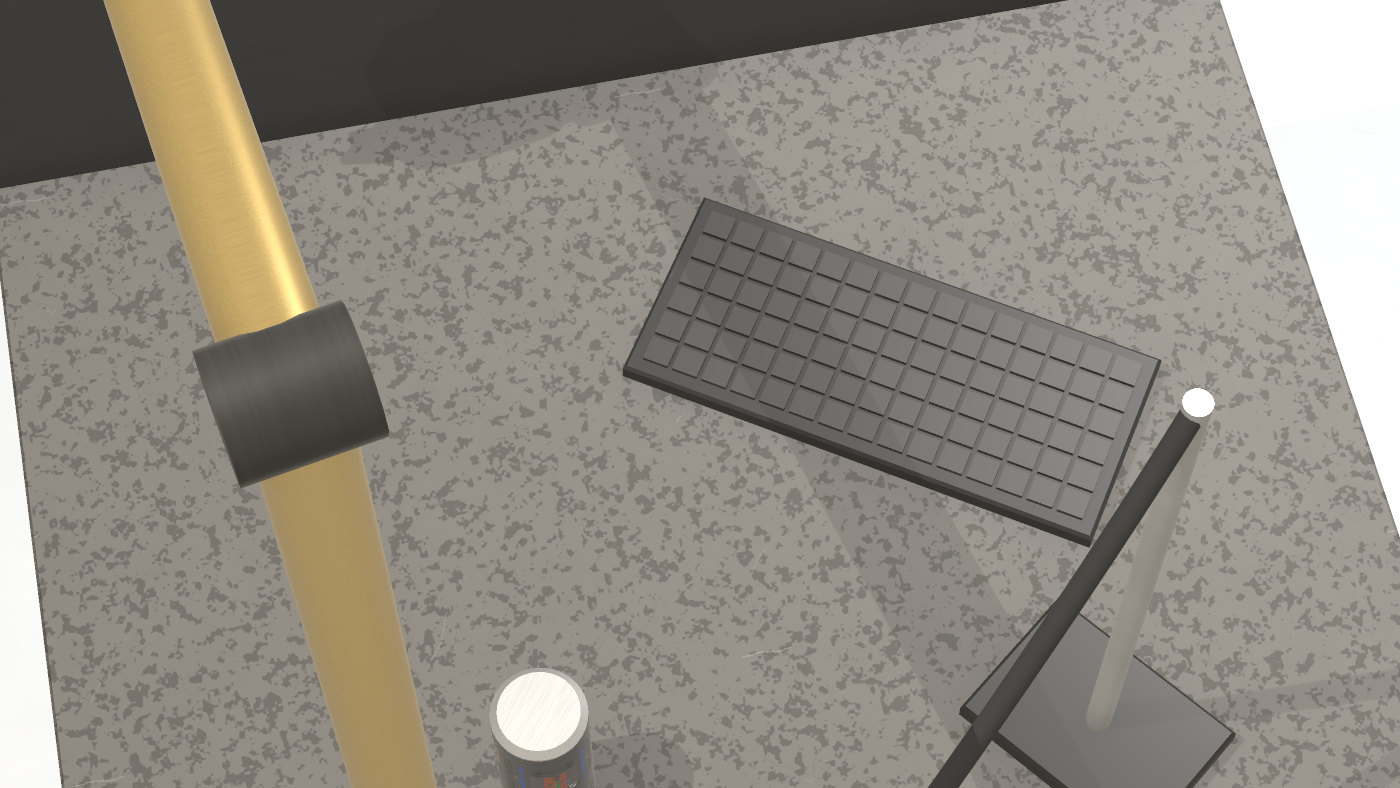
Depth estimate for the can at pixel x=542, y=731, please. Give it in m.
Answer:
1.67m
What's the camera depth reading for the keyboard at pixel x=894, y=370 in m?
Answer:
1.89m
Distance of pixel x=1153, y=363 from the lens in m?
Answer:
1.90m
Can you tell how far pixel x=978, y=426 is from the camera in m?
Answer:
1.88m
What depth would a depth sensor at the camera report for pixel x=159, y=84 in m?
Answer:
1.21m
Can you tell me whether pixel x=537, y=679 or pixel x=1247, y=293 is closer to the camera?
Answer:
pixel x=537, y=679
How far into the scene is pixel x=266, y=500, counting from the camera in m?
Answer:
1.19m
Let me know the depth of pixel x=433, y=474. Give it in m.
Answer:
1.88m
